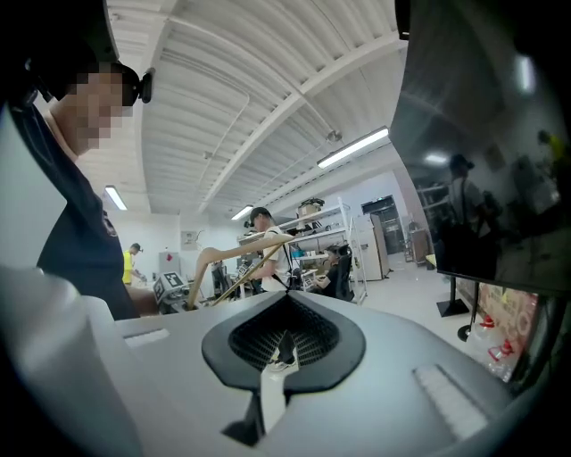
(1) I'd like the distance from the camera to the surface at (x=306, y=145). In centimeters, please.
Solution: Its depth is about 206.1 cm.
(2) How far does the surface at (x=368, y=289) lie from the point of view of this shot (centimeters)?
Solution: The depth is 255.8 cm.
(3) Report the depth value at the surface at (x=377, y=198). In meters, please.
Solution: About 5.064 m from the camera.
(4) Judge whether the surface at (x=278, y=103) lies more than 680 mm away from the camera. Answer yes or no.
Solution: Yes.
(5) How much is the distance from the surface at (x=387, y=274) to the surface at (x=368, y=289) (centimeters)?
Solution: 114.4 cm or so.
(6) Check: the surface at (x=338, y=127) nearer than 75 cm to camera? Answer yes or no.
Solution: No.
